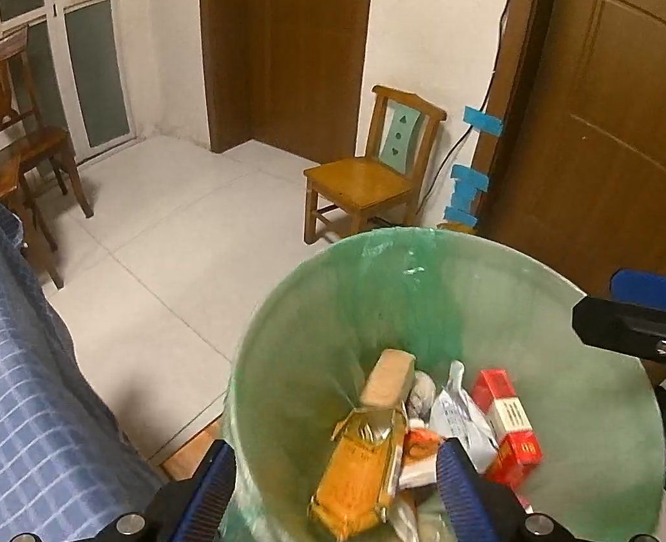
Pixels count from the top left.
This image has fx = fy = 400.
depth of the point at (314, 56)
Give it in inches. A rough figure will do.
roughly 58in
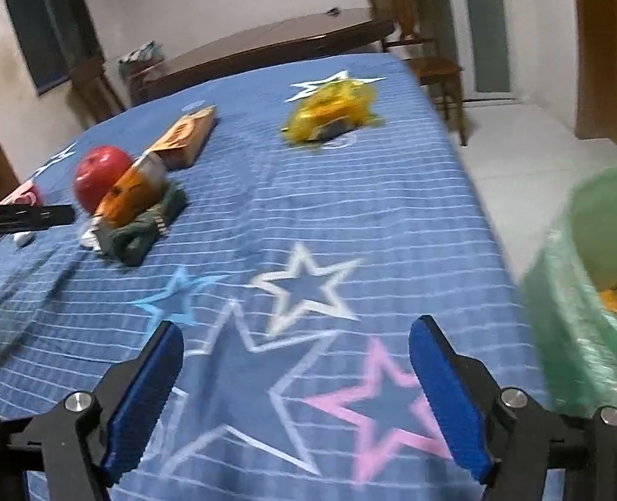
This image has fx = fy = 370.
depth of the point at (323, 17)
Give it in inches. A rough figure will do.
roughly 60in
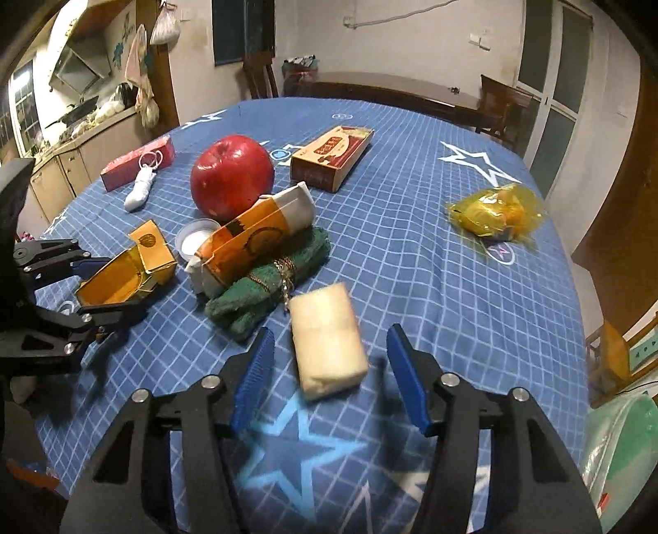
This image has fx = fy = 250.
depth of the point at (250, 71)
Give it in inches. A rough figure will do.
roughly 49in
